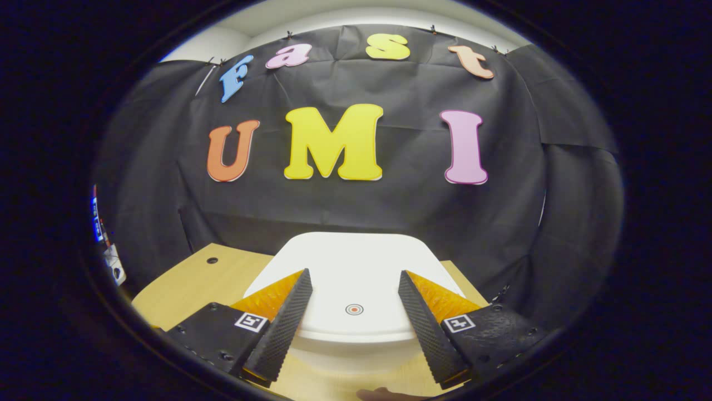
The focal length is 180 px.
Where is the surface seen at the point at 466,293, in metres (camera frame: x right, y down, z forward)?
(0.366, 0.330, 0.443)

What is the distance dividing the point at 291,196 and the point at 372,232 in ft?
1.085

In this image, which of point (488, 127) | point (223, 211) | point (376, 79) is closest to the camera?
point (488, 127)

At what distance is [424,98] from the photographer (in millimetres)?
491

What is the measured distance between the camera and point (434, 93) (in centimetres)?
47.6

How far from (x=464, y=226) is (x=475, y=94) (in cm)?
60.4

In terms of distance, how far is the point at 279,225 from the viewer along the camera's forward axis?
63.8 centimetres

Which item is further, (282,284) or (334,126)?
(334,126)

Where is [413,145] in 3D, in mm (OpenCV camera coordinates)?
(182, -232, 536)

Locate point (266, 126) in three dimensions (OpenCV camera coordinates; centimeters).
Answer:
(-36.0, -36.2, 56.6)

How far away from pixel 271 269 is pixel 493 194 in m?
0.721

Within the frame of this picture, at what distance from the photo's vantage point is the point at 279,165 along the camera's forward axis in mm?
598

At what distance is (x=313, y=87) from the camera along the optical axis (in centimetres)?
51.5

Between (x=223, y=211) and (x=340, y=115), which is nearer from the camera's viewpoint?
(x=340, y=115)

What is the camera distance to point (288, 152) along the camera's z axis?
58.4 cm

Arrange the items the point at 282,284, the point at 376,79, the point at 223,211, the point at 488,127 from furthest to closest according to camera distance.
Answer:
the point at 223,211, the point at 376,79, the point at 488,127, the point at 282,284

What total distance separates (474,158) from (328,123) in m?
0.515

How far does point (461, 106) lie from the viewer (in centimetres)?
46.0

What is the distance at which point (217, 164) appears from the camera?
0.590 metres

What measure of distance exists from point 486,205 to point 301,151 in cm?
72.6

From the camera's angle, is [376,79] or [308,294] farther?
[376,79]

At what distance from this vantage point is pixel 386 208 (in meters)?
0.595

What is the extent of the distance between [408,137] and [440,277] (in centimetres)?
50.8
